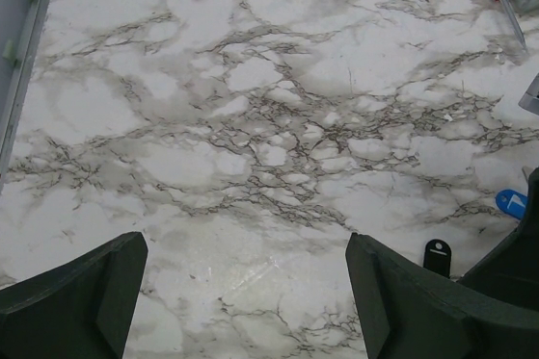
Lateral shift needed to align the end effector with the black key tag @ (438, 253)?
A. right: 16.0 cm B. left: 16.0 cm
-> A.
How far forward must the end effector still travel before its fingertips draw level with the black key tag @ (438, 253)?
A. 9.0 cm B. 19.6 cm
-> A.
